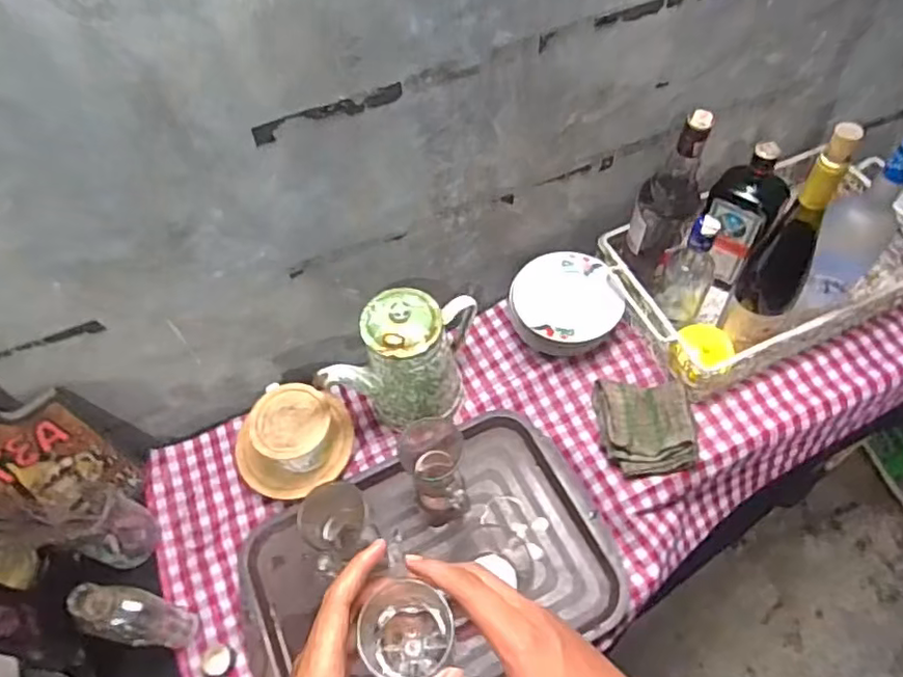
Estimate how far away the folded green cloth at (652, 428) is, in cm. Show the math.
Edges: (598, 428), (696, 428)
Actual span ~ 12.7 cm
Apparent span = 696 - 598 = 98 px
Focal length ~ 620 px
Distance from the camera = focal length * actual span / apparent span = 620 * 12.7 / 98 = 80.3 cm
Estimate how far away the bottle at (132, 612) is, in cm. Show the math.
Edges: (66, 600), (197, 633)
Actual span ~ 14.6 cm
Apparent span = sqrt((197 - 66)**2 + (633 - 600)**2) = 135 px
Distance from the camera = focal length * actual span / apparent span = 620 * 14.6 / 135 = 67.1 cm
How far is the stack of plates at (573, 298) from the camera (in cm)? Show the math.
Edges: (507, 304), (625, 304)
Actual span ~ 16.7 cm
Apparent span = 625 - 507 = 118 px
Distance from the camera = focal length * actual span / apparent span = 620 * 16.7 / 118 = 87.7 cm
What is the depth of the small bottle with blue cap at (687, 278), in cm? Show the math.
Edges: (712, 216), (668, 319)
Actual span ~ 14.4 cm
Apparent span = sqrt((712 - 668)**2 + (319 - 216)**2) = 112 px
Distance from the camera = focal length * actual span / apparent span = 620 * 14.4 / 112 = 79.7 cm
